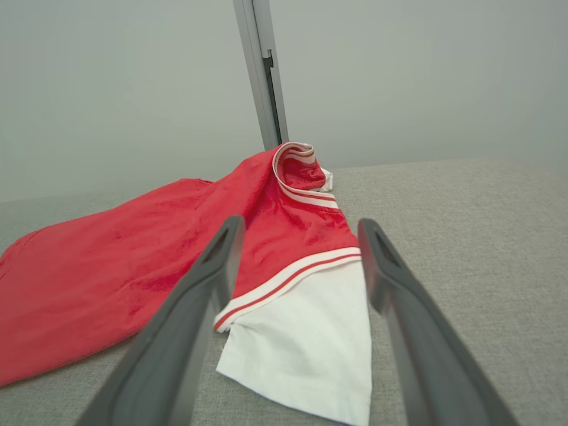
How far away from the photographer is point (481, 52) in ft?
1.763

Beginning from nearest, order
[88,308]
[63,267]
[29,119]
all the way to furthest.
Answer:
[88,308], [63,267], [29,119]

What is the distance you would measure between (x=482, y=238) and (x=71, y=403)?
0.363 metres

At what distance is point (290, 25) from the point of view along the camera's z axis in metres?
0.562

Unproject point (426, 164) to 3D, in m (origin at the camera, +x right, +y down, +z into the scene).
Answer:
(0.211, -0.072, 0.414)

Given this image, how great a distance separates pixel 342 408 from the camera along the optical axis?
16.4cm

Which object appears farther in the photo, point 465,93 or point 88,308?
point 465,93

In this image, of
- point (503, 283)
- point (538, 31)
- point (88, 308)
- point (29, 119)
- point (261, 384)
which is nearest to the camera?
point (261, 384)

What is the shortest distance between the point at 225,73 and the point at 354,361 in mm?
627

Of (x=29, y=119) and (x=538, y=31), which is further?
(x=29, y=119)

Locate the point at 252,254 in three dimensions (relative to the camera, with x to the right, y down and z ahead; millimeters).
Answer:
(-30, 40, 289)

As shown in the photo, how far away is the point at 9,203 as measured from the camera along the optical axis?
54.1 centimetres

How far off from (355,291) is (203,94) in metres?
0.604

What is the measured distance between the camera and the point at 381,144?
67.9cm

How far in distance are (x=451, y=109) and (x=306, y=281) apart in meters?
0.588

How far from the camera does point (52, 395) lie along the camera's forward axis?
8.34 inches

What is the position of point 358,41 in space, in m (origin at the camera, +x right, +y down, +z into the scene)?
(0.149, -0.344, 0.560)

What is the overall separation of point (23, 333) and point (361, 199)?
0.355 meters

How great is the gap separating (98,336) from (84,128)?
702 mm

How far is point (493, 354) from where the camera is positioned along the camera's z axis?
0.599ft

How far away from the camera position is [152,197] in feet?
1.280

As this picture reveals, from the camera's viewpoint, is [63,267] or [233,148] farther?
[233,148]

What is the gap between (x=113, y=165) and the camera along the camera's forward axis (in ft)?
2.659
